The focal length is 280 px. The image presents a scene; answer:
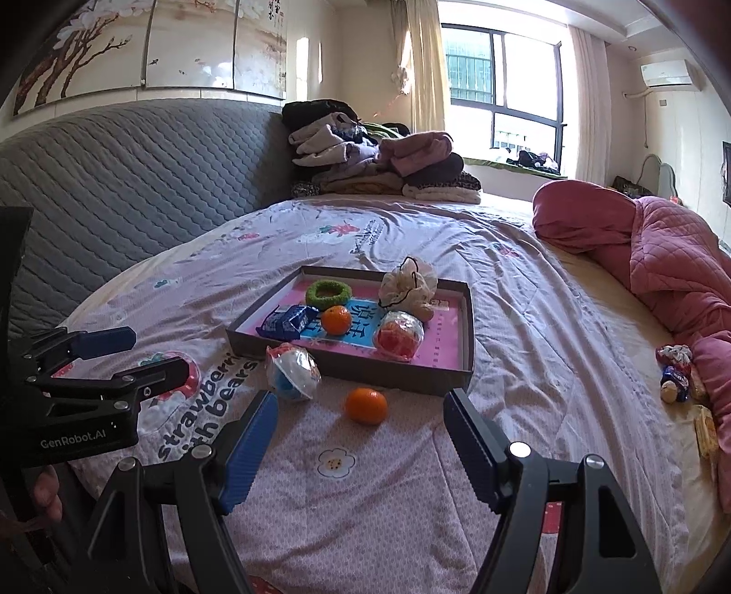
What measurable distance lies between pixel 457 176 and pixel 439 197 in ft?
0.49

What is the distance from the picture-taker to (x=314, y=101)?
1.34 meters

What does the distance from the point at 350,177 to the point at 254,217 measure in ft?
2.11

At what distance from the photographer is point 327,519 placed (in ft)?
0.54

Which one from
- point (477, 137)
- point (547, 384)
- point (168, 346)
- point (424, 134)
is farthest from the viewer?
point (477, 137)

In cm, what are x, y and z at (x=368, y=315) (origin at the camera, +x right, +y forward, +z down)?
(0.5, 41.4, 2.7)

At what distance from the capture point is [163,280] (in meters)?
0.52

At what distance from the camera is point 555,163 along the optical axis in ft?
8.09

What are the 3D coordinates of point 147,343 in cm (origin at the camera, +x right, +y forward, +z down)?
(-33.7, 33.5, 6.5)

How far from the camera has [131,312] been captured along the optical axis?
1.322 ft

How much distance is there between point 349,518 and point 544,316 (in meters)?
0.42

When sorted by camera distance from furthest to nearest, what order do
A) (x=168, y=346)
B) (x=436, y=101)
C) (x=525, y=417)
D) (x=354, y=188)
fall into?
(x=436, y=101), (x=354, y=188), (x=168, y=346), (x=525, y=417)

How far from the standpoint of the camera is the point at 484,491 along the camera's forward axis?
64mm

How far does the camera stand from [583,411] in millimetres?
229

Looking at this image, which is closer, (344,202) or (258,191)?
(344,202)

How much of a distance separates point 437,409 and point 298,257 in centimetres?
47.2

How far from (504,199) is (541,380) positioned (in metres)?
1.48

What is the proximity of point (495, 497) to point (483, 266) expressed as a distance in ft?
1.91

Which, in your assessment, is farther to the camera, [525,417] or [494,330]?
[494,330]

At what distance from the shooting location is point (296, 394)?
0.24 meters

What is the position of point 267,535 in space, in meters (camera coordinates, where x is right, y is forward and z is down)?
(-0.074, 0.144, 0.176)

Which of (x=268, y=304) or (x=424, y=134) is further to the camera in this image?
(x=424, y=134)

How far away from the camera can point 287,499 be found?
0.578 feet
